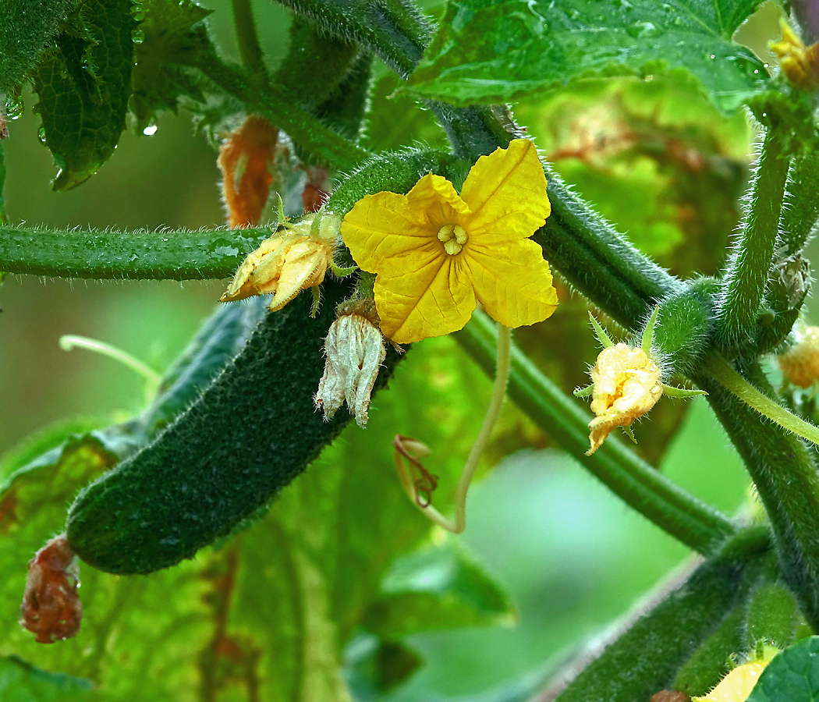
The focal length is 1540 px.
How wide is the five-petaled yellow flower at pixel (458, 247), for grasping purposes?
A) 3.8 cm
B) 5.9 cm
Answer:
A
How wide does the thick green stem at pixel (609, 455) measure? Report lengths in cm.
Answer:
1.0 cm.
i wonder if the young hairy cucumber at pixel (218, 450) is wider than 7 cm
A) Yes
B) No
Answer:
B
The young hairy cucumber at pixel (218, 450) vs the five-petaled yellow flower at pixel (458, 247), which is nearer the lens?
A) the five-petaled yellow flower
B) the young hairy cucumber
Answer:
A
